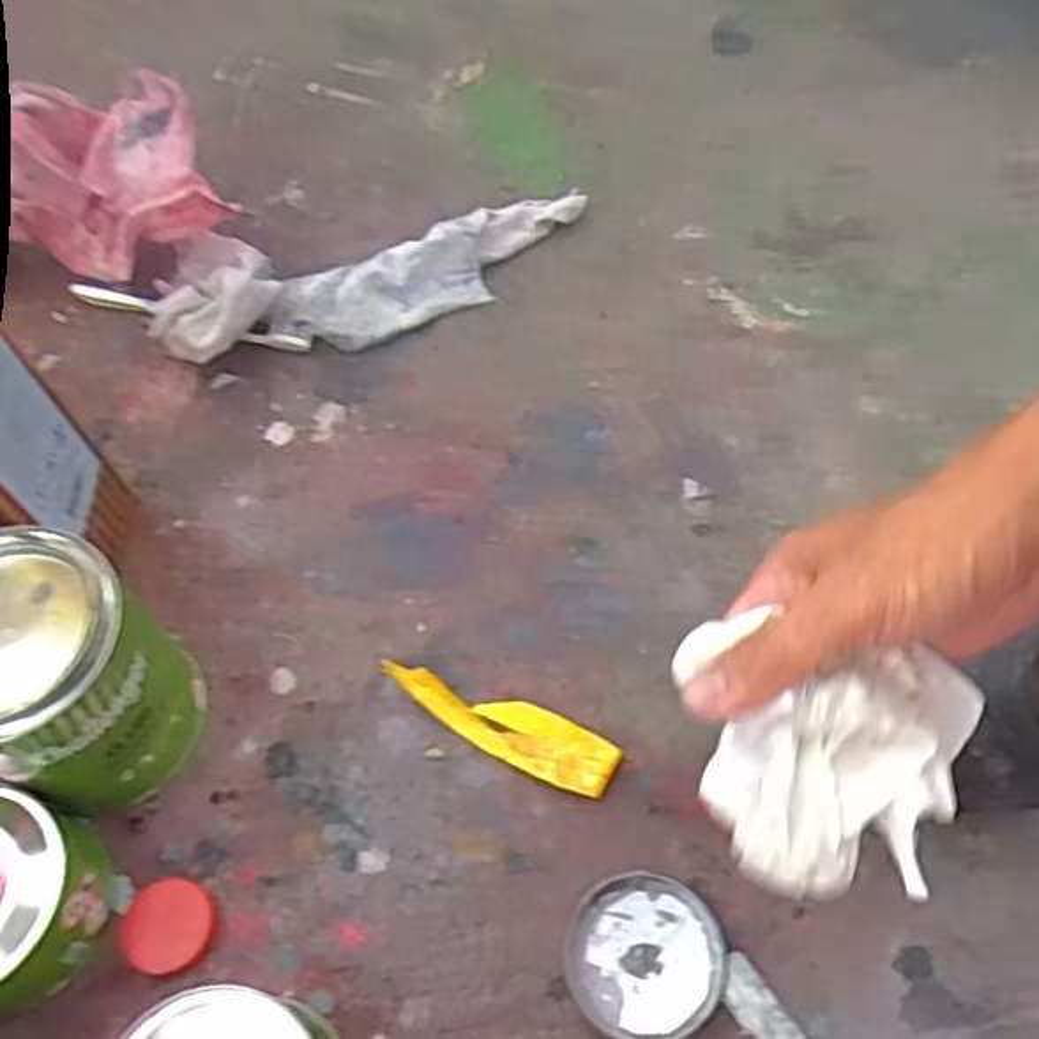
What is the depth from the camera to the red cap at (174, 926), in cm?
51.3
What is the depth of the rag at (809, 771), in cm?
37.8
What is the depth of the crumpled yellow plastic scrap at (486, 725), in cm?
55.6
